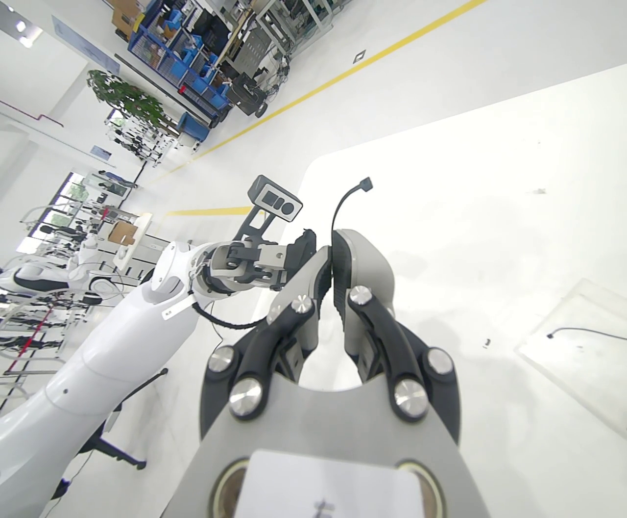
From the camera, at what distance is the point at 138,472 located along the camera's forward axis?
1812mm

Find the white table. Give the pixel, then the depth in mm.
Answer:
[489, 220], 315 mm

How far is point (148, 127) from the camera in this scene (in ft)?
15.736

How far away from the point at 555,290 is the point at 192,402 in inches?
94.21

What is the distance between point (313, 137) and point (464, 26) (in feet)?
4.434

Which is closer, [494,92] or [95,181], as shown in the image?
[494,92]

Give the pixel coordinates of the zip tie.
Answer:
[338, 211]

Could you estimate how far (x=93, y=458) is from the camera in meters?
2.392

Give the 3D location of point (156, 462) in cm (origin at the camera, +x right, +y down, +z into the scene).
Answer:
(-139.7, 174.9, 172.5)

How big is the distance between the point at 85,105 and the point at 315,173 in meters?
6.815

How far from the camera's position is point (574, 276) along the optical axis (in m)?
0.242

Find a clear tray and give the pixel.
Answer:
[587,372]

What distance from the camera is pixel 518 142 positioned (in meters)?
0.333

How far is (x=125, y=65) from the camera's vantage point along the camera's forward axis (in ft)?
12.749

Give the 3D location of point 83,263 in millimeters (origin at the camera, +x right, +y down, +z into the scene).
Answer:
(-2241, 192, 1960)

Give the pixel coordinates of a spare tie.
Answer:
(583, 330)

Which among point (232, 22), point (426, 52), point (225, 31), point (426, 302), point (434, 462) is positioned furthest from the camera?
point (225, 31)

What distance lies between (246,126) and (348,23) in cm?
202.1

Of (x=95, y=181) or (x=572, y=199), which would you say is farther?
(x=95, y=181)

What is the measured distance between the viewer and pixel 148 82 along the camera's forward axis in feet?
13.364

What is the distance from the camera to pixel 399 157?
0.470 metres
